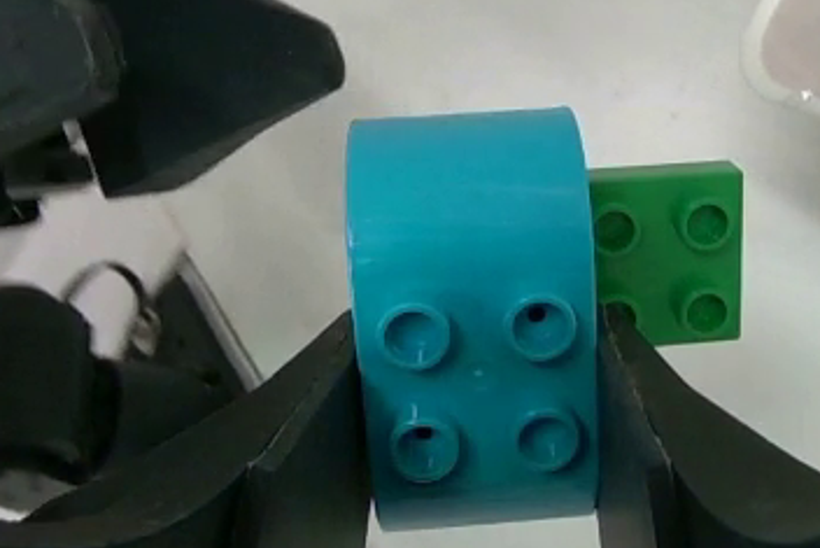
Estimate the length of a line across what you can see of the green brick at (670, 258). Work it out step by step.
True size ≈ 2.9 cm
Edge pixels: (665, 164), (676, 343)
Apparent size = √((676 - 665)² + (343 - 164)²) = 179 px
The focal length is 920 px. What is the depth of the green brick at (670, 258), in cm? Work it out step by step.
Distance from the camera = focal length · true size / apparent size = 920 · 2.9 / 179 = 14.9 cm
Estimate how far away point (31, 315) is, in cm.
38.6
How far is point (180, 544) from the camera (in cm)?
6.1
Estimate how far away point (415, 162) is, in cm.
12.3
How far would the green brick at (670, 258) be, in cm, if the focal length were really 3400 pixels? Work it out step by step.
Distance from the camera = focal length · true size / apparent size = 3400 · 2.9 / 179 = 55.1 cm
